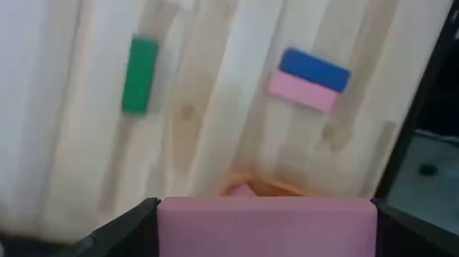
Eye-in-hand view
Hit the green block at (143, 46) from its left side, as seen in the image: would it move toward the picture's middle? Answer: Yes
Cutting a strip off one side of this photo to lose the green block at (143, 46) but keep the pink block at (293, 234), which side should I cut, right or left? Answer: Left
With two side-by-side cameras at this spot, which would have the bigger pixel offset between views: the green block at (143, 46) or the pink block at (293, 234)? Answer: The pink block
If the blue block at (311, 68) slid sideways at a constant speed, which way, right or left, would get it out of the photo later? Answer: Left
